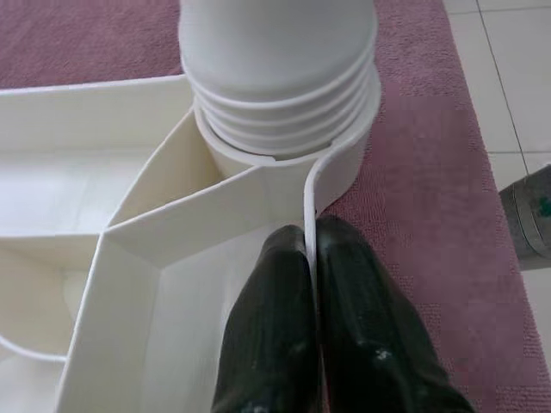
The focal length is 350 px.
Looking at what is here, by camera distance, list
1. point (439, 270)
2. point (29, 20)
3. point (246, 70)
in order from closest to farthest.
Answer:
point (246, 70) < point (439, 270) < point (29, 20)

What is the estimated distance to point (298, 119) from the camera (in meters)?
0.103

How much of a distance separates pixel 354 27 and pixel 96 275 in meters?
0.118

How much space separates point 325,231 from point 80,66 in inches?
9.49

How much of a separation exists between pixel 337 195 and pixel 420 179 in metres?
0.042

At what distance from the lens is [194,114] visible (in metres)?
0.140

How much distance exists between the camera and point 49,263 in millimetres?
166

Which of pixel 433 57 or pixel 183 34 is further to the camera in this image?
pixel 433 57

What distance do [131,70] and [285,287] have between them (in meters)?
0.218

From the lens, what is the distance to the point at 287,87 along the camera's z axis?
96 millimetres

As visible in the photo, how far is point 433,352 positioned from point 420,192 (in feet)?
0.371

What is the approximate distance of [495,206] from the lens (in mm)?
155

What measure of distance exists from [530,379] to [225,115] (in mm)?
140

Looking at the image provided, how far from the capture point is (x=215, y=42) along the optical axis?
3.74 inches

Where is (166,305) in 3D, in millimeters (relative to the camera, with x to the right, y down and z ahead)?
(-49, 43, 154)

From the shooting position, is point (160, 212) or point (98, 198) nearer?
point (160, 212)

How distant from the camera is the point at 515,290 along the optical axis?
0.138 metres

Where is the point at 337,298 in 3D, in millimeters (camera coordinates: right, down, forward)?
(11, 17, 66)

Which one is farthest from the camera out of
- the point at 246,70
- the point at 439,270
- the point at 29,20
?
the point at 29,20

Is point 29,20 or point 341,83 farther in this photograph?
point 29,20

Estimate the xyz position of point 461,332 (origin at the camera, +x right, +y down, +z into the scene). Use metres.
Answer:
(0.071, 0.049, 0.135)

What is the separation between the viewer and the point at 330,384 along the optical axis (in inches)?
2.66

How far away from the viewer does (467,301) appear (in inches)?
5.50
